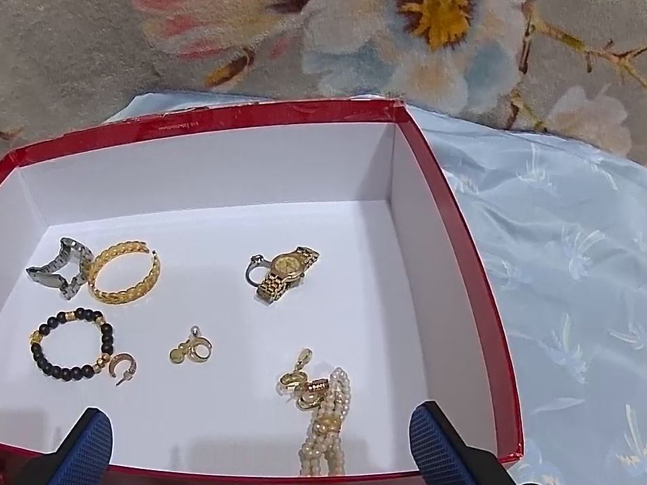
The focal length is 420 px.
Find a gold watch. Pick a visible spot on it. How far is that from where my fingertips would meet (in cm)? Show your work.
Where the fingertips would meet: at (266, 417), depth ≈ 12.9 cm
Gold watch: at (288, 267), depth ≈ 27.2 cm
Forward = object depth − fingertip depth = 27.2 − 12.9 = 14.3 cm
Right of the fingertips ≈ 1.6 cm
Down from the fingertips ≈ -5.9 cm
Distance = √(forward² + right² + down²) = √(14.3² + 1.6² + (-5.9)²) = 15.6 cm
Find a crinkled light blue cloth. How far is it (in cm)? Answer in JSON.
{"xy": [580, 252], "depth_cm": 26.8}
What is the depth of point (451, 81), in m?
0.328
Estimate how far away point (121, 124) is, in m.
0.285
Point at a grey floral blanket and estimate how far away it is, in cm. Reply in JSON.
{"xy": [97, 6], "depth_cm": 27.9}
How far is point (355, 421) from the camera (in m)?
0.211
